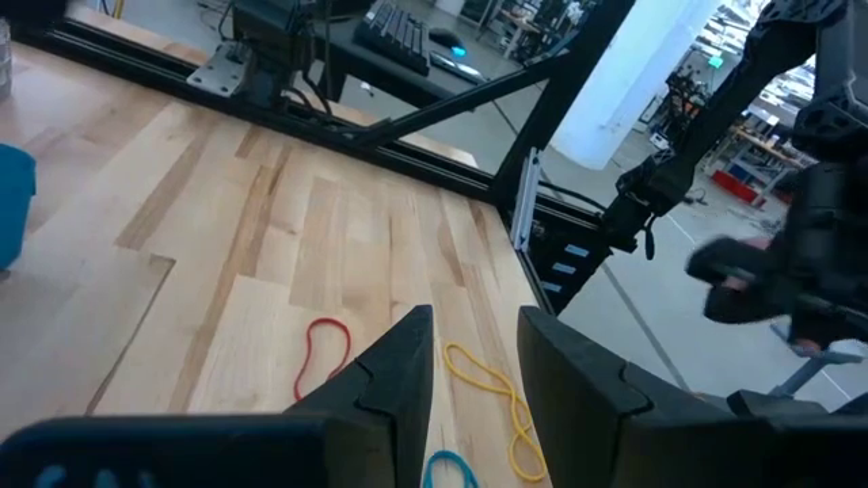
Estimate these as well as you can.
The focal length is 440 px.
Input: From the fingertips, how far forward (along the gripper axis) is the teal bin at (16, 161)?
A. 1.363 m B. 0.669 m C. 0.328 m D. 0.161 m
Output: D
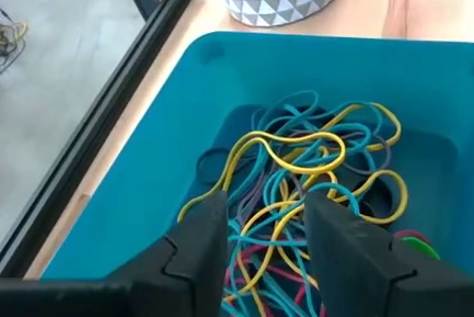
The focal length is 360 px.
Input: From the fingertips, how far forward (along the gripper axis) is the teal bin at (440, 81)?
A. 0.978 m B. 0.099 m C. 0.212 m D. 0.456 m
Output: B
